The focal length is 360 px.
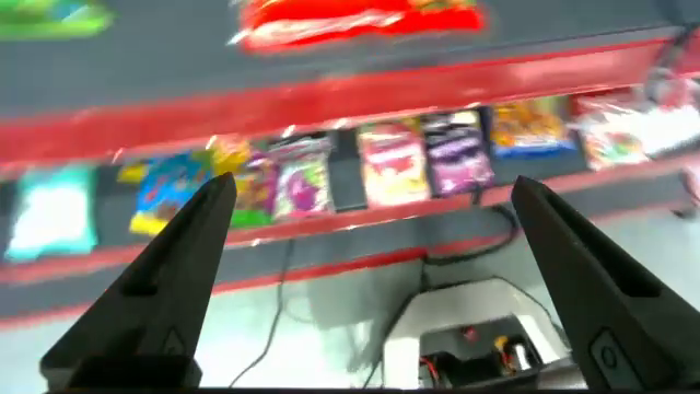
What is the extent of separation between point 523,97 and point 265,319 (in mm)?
978

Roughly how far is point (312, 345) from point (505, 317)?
1.823ft

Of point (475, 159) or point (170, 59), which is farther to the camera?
point (475, 159)

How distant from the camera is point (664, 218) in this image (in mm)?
1202

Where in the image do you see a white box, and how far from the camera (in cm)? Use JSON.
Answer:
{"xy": [470, 339], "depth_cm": 91.0}

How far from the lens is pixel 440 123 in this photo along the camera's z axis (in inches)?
27.88

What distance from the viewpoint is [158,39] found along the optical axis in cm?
26.9

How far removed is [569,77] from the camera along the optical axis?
0.977 ft

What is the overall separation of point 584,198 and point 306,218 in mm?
936

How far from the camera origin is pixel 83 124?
9.96 inches

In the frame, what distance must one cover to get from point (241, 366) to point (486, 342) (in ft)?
2.261

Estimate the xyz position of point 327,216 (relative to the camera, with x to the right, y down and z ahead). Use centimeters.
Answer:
(-3.9, 2.3, 66.3)

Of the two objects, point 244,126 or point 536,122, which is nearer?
point 244,126

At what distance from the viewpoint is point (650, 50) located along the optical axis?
29.4cm

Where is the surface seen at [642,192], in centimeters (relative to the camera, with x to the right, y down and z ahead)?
(93.2, -3.8, 115.0)

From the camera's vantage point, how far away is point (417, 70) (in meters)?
0.272

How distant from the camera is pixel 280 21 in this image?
259 millimetres

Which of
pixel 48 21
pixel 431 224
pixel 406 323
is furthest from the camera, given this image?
pixel 431 224
